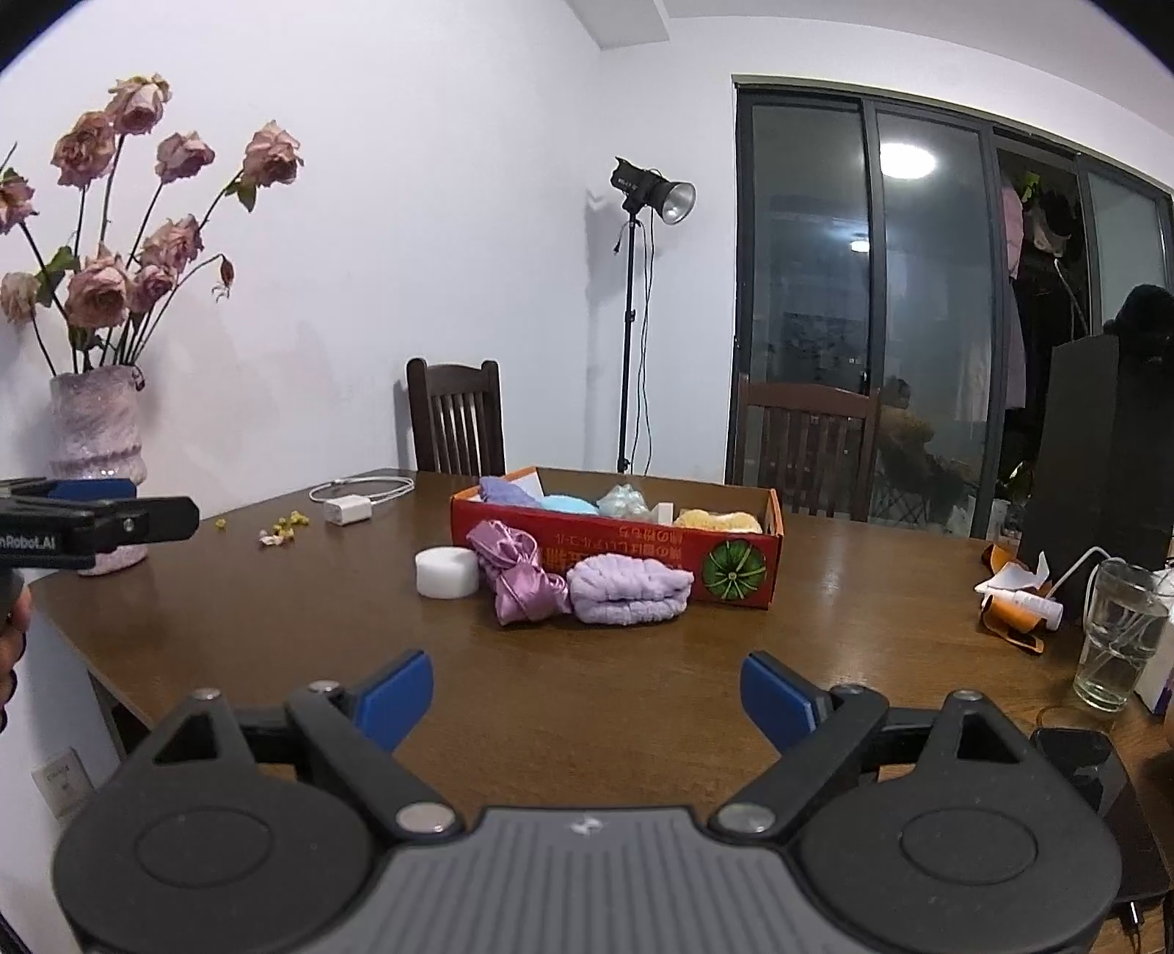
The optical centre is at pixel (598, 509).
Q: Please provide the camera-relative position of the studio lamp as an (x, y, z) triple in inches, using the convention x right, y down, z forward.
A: (9.3, -47.8, 66.5)
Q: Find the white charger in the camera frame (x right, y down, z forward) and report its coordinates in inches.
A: (-12.7, -1.1, 26.9)
